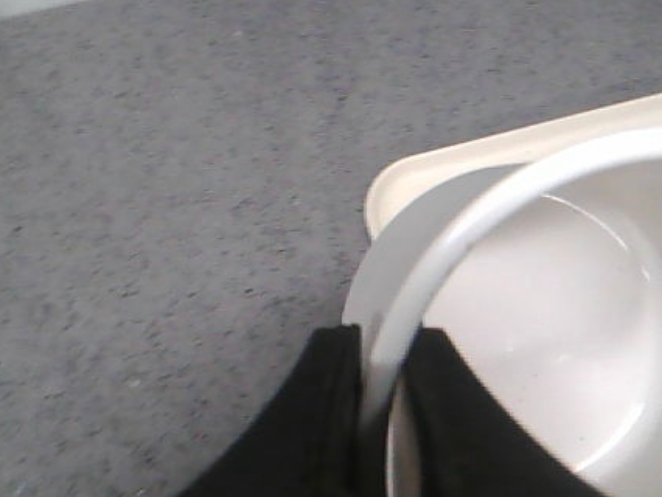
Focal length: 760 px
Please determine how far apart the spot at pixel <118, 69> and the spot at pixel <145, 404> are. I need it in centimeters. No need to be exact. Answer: 22 cm.
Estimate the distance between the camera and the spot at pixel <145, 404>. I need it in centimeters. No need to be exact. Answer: 40 cm.
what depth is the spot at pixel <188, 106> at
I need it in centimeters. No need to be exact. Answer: 48 cm.
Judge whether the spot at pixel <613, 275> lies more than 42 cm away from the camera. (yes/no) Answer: No.
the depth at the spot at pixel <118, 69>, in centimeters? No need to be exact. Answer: 49 cm.
